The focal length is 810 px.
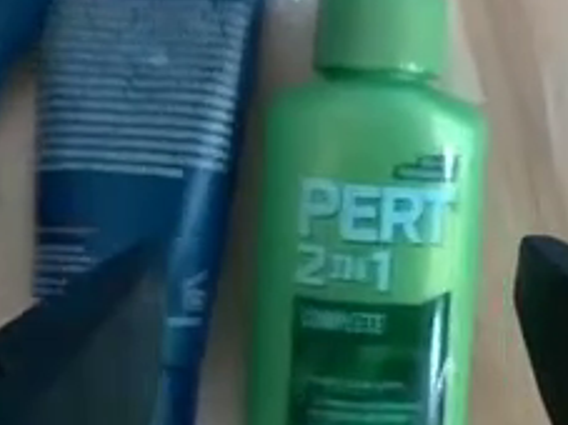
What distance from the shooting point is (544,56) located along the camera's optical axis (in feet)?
0.502

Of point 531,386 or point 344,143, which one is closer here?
point 344,143

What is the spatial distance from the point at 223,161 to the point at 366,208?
0.085 feet

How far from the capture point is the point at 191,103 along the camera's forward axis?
13.5 centimetres

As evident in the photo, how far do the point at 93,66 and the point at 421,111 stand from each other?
56 millimetres

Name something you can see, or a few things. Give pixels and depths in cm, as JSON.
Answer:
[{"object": "green bottle", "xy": [369, 266], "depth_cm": 13.0}]

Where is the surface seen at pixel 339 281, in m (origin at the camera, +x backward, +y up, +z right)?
(-0.130, -0.011, 0.009)

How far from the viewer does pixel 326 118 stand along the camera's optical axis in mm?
131

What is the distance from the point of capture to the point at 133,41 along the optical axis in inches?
5.42

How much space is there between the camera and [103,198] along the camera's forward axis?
0.439ft

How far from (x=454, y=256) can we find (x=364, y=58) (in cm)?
3.5

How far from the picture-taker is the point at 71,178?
0.442 feet

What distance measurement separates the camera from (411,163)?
130 millimetres

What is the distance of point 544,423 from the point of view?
159 millimetres

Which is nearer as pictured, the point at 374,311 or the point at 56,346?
the point at 56,346

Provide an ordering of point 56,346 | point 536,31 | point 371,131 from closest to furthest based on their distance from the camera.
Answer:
point 56,346, point 371,131, point 536,31

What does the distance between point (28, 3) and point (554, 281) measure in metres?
0.098

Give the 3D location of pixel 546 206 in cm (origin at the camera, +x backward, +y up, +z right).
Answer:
(-15.6, 0.2, 5.0)
